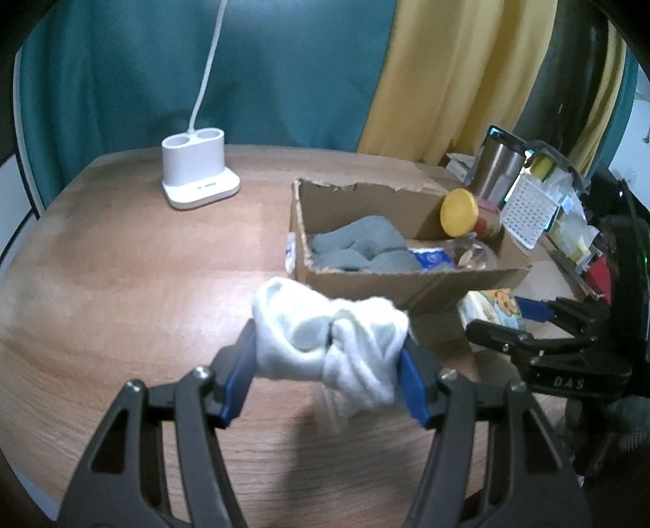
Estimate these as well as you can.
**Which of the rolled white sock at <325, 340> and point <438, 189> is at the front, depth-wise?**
the rolled white sock at <325, 340>

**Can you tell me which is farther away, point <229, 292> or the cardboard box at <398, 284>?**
point <229, 292>

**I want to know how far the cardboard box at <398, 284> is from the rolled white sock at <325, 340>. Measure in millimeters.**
90 mm

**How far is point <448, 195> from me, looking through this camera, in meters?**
0.267 m

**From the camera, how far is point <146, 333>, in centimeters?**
15.9 cm

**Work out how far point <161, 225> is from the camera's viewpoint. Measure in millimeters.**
244 mm

